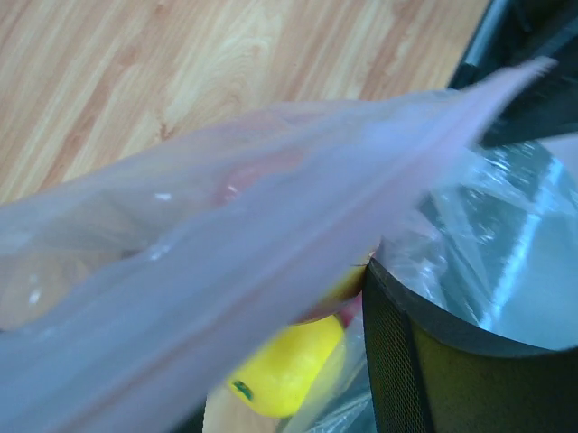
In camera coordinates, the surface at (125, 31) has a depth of 11.8 in.
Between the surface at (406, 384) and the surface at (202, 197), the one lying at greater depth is the surface at (202, 197).
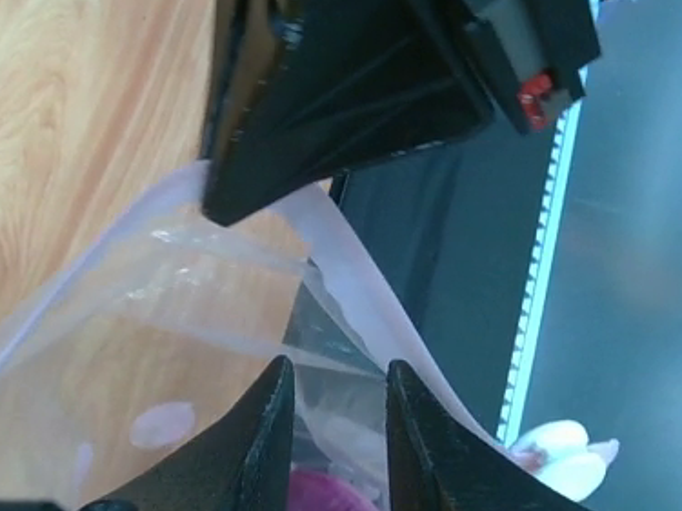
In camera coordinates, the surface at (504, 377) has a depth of 15.7 in.
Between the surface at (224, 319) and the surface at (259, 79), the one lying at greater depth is the surface at (224, 319).
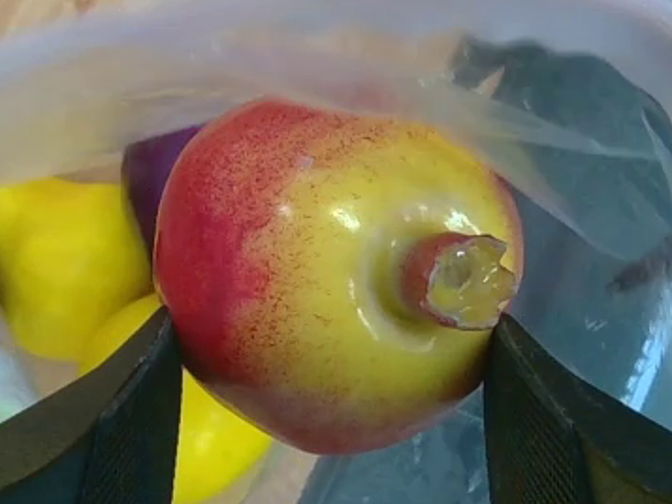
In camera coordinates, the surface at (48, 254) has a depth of 11.6 in.
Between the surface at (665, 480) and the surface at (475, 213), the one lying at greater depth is the surface at (475, 213).
